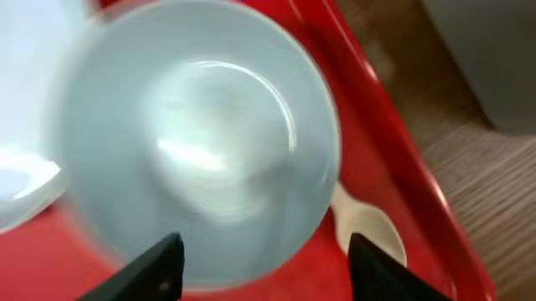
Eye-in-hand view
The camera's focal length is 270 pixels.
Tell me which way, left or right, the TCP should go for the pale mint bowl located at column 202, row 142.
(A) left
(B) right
A
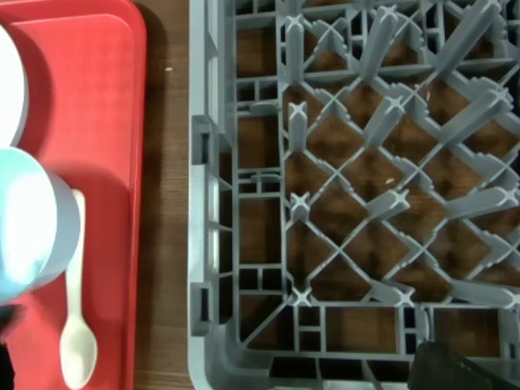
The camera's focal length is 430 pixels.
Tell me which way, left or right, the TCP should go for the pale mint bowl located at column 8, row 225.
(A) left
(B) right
A
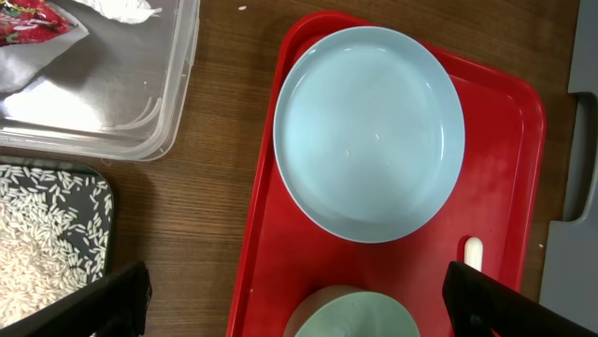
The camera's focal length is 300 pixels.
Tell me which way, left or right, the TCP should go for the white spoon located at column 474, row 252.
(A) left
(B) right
B
